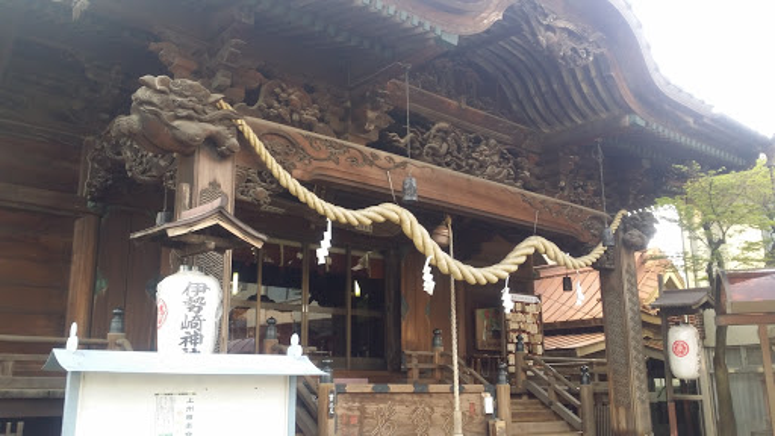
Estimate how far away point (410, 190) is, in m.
6.012
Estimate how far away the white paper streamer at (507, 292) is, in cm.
670.1
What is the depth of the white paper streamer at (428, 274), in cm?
568.6
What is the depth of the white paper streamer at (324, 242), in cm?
513.3
